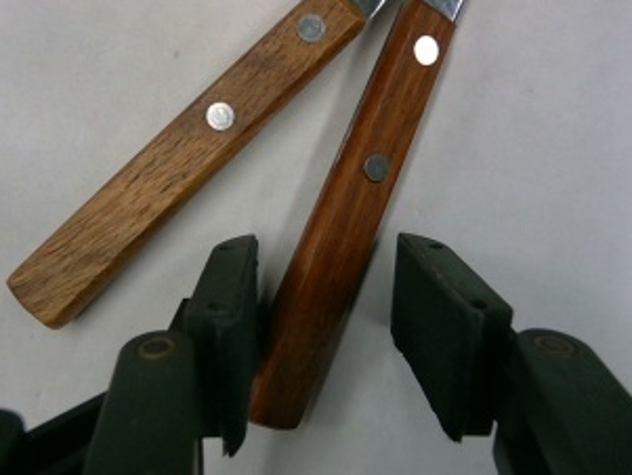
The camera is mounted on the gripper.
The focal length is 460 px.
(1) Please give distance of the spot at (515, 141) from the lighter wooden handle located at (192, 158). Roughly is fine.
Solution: 0.08 m
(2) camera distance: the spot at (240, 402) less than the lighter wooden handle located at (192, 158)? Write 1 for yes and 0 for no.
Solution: 1
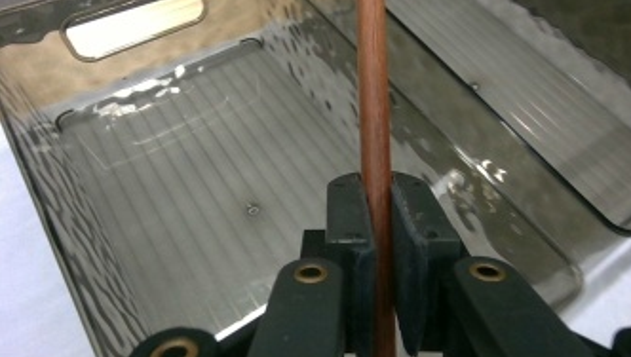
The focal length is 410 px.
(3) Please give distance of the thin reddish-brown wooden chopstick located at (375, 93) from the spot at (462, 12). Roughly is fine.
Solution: 0.28 m
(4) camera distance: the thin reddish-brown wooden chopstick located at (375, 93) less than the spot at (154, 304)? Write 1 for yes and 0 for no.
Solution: 1
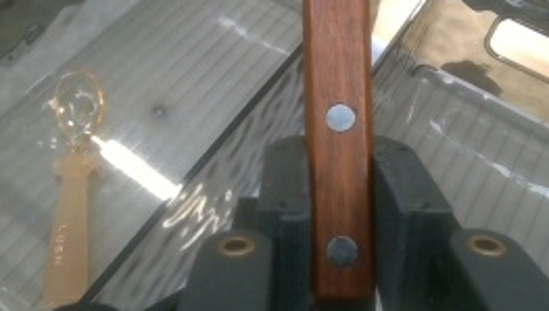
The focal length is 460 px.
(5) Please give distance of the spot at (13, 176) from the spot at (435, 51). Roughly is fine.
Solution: 0.26 m
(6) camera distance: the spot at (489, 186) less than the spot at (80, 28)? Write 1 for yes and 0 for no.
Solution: 1
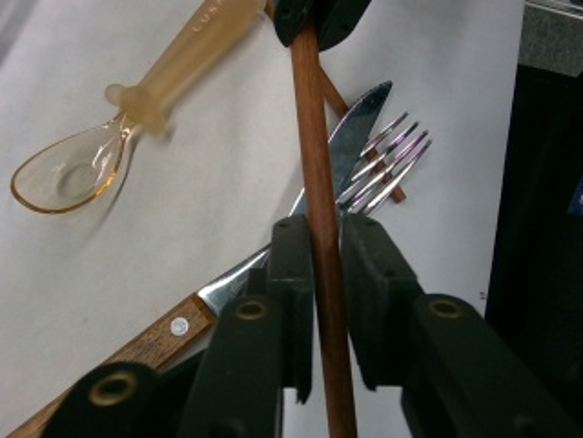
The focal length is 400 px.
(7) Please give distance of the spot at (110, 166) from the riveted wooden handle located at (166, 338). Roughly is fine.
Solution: 0.07 m
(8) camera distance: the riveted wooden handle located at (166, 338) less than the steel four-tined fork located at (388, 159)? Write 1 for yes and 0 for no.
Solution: 1
